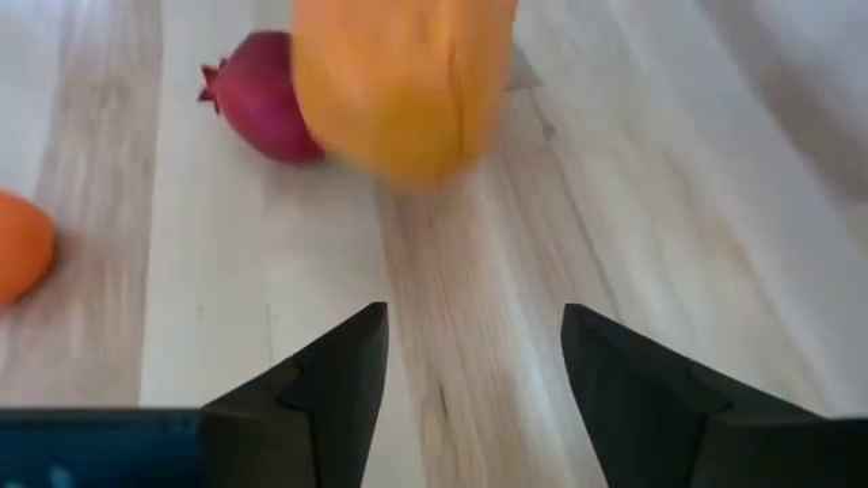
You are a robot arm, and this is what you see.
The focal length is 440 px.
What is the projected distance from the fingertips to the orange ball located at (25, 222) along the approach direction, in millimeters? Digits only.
46
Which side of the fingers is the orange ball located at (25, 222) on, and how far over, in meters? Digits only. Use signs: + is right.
-0.150
